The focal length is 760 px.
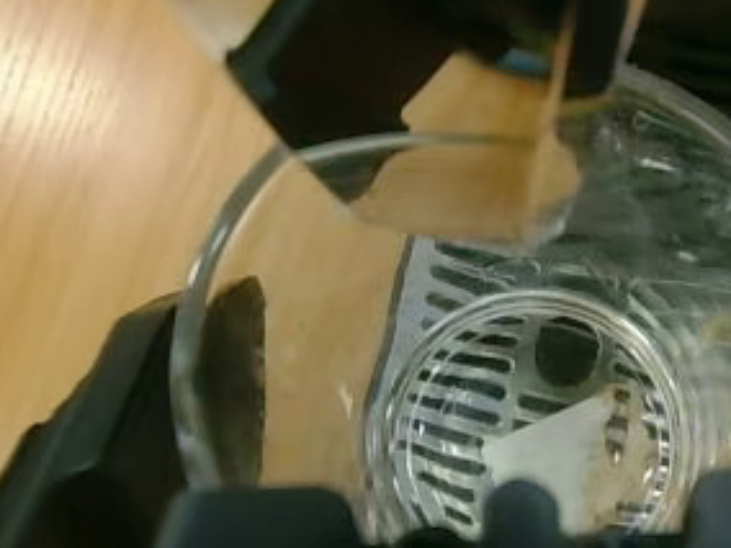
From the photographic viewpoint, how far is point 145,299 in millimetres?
225

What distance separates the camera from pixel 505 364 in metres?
0.15

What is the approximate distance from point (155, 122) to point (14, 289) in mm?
62

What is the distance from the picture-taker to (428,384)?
150 millimetres

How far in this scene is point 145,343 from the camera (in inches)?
3.96

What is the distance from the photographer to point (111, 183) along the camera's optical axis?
0.783ft

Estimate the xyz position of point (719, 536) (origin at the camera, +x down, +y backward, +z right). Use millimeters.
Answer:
(18, -48, 24)

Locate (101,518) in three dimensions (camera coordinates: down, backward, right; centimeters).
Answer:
(2.6, -8.5, -2.7)

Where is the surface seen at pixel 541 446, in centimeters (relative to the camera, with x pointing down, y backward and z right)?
(3.4, -14.6, 3.4)

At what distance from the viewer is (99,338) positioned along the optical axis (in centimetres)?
22.6

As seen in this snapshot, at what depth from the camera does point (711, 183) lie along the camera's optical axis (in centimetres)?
10.4

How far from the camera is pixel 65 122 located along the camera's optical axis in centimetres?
24.9

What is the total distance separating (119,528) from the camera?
0.09 meters
